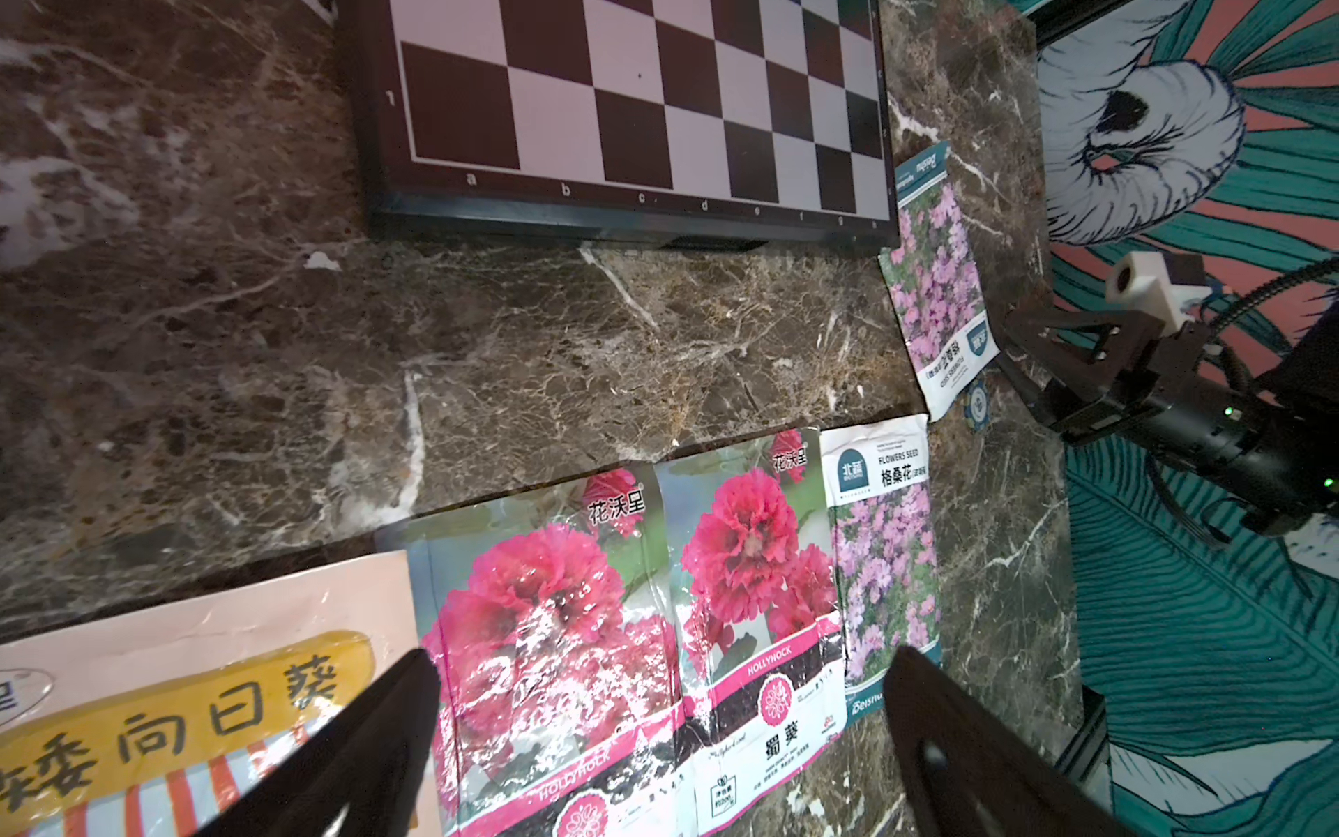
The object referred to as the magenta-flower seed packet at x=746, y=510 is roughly 17.1 cm long.
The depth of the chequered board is 19.5 cm.
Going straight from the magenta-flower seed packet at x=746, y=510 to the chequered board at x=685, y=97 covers 17.9 cm.
